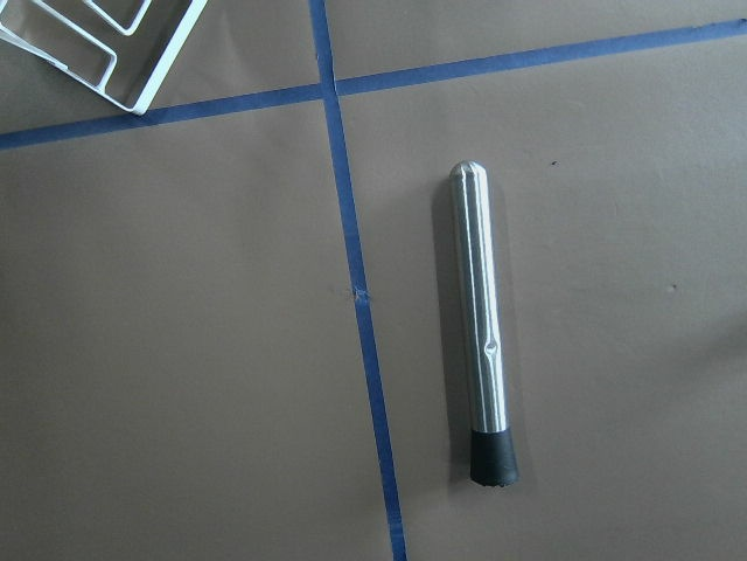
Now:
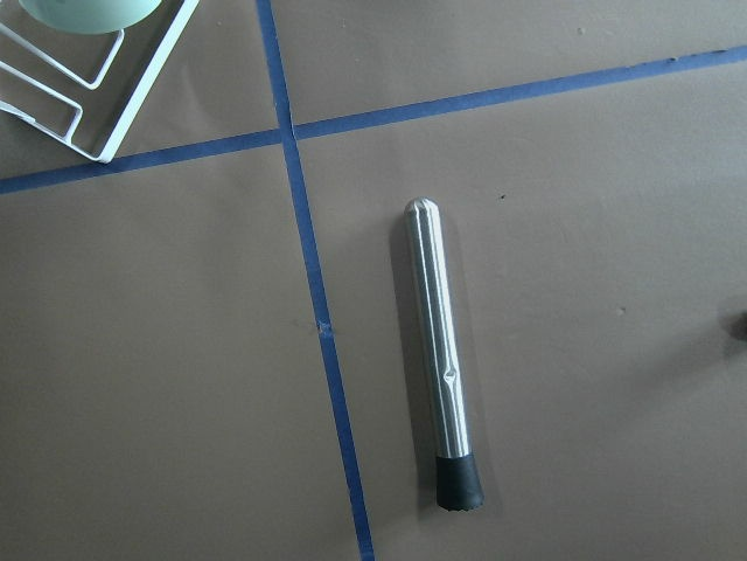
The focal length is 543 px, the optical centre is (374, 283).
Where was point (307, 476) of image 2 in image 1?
[337, 445]
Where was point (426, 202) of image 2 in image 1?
[474, 166]
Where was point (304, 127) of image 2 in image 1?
[346, 83]
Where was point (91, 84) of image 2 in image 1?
[127, 30]
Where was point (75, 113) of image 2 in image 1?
[109, 61]
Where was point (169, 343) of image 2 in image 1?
[201, 304]
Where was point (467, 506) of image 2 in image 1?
[502, 482]
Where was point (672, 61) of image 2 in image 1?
[744, 22]
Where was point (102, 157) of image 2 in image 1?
[136, 108]
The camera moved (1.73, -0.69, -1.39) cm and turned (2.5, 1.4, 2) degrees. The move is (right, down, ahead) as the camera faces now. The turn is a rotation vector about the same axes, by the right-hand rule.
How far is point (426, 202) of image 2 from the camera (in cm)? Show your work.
Match in image 1: (474, 166)
Lens distortion: small
With the camera's turn undone = (474, 166) rotated by (-2.5, -1.4, -2) degrees = (456, 188)
Shift in x = 456 - 426 = 30 px
Pixels from centre = 456 - 374 = 82 px
Depth = (focal length * move right - pixels from centre * move ahead) / shift = (543 * 1.73 - 82 * (-1.39)) / 30 = (939.39 - (-113.98)) / 30 = 1053.37 / 30 = 35.1 cm
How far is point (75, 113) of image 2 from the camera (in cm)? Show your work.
Match in image 1: (109, 61)
Lens distortion: small
With the camera's turn undone = (109, 61) rotated by (-2.5, -1.4, -2) degrees = (90, 95)
Shift in y = 95 - 113 = -18 px
Pixels from centre = 95 - 283 = -188 px
Depth = (focal length * move down - pixels from centre * move ahead) / shift = (543 * (-0.69) - (-188) * (-1.39)) / (-18) = (-374.67 - 261.32) / (-18) = -635.99 / (-18) = 35.3 cm
